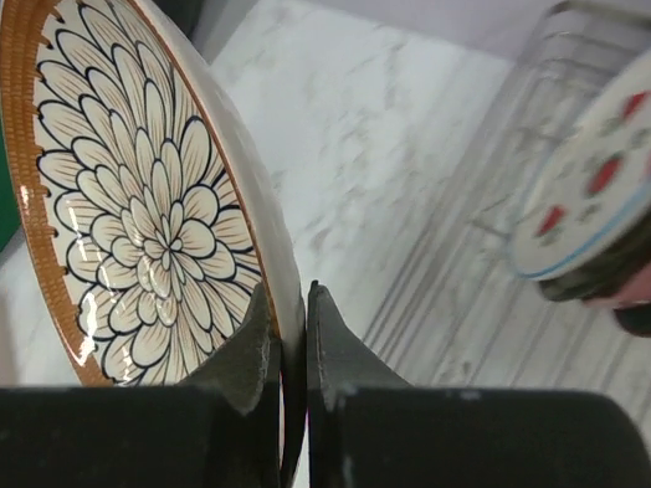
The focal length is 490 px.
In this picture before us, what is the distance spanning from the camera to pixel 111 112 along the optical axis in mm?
186

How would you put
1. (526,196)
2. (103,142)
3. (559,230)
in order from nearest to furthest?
(103,142), (559,230), (526,196)

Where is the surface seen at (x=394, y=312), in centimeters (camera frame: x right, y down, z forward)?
(6.7, 6.7, 48.1)

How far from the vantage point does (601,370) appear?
1.421 feet

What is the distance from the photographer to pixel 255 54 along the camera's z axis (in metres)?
0.608

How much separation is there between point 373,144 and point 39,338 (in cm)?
44.4

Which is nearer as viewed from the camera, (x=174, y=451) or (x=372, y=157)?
(x=174, y=451)

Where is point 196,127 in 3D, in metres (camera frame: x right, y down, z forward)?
(-0.042, -0.038, 0.155)

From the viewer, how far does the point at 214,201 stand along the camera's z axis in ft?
0.535

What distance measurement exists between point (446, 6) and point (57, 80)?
41.2cm

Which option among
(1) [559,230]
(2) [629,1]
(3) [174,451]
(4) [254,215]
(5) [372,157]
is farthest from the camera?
(5) [372,157]

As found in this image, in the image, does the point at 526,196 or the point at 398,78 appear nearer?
the point at 526,196

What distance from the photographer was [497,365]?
0.450 metres

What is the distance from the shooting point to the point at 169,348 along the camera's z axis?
0.665 ft

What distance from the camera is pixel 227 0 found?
2.104 ft

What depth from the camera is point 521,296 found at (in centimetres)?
46.4

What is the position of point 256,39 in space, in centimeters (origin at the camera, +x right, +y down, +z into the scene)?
(-8.9, -26.5, 61.4)

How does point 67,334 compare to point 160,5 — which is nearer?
point 67,334

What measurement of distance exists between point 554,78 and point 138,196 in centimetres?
45.9

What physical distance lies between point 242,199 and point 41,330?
1.838ft

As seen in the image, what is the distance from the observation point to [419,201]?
510 mm

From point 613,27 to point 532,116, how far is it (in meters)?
0.111

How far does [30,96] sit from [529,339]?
42.8 cm
